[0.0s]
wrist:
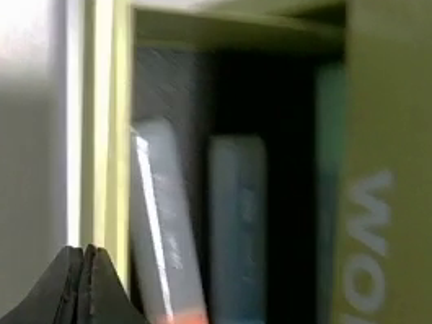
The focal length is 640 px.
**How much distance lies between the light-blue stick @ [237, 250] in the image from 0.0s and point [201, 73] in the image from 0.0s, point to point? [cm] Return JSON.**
{"estimate_cm": 7.2}

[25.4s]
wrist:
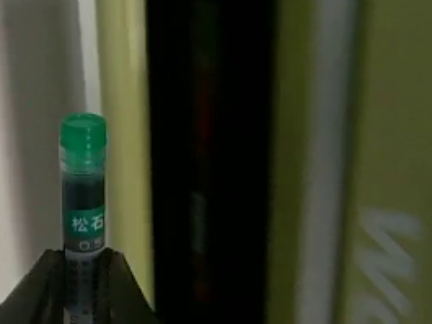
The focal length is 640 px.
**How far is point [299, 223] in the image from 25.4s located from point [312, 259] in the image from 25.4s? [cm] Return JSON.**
{"estimate_cm": 2.6}

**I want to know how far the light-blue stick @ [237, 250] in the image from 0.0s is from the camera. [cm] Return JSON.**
{"estimate_cm": 25.7}

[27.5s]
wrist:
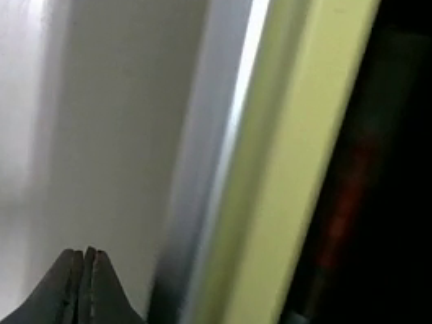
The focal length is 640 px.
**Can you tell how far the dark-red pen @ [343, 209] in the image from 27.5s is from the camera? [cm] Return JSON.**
{"estimate_cm": 17.2}

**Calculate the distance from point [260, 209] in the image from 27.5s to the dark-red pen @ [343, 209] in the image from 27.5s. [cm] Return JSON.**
{"estimate_cm": 7.2}

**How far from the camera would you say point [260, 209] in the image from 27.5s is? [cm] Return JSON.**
{"estimate_cm": 10.5}

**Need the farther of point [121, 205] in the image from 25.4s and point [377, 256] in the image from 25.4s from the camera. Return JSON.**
{"estimate": "point [121, 205] in the image from 25.4s"}

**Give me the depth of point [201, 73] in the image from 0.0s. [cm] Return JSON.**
{"estimate_cm": 26.1}

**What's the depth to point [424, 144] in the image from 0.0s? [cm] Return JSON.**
{"estimate_cm": 19.0}

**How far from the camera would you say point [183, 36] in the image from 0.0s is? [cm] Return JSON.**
{"estimate_cm": 23.6}

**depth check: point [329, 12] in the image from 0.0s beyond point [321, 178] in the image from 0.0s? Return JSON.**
{"estimate": false}

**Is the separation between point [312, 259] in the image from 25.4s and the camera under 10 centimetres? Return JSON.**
{"estimate": false}

